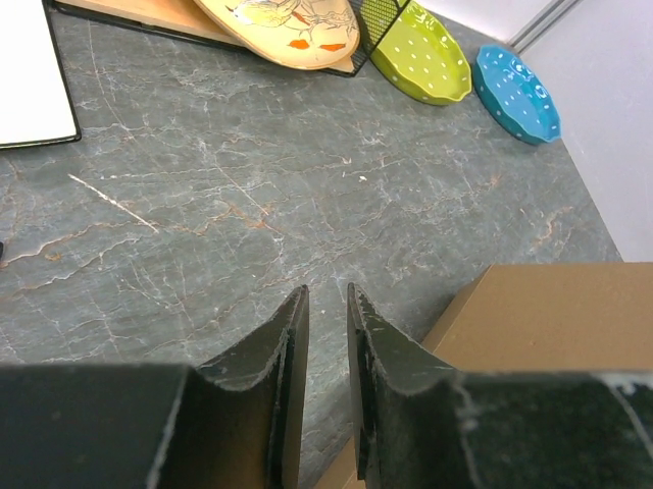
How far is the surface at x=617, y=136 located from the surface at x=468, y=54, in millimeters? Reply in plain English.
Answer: The segment joining the surface at x=617, y=136 and the surface at x=468, y=54 has a length of 292 mm.
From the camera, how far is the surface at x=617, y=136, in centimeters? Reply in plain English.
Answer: The distance between the lens and the surface at x=617, y=136 is 67.8 cm.
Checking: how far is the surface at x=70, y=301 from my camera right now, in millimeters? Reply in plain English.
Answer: The camera is separated from the surface at x=70, y=301 by 237 mm.
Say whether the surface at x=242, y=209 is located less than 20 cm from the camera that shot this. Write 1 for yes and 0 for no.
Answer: 0
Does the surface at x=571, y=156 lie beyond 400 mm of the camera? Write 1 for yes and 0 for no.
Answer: 1
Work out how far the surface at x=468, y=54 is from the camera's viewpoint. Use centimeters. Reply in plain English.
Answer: The distance between the lens and the surface at x=468, y=54 is 66.9 cm.
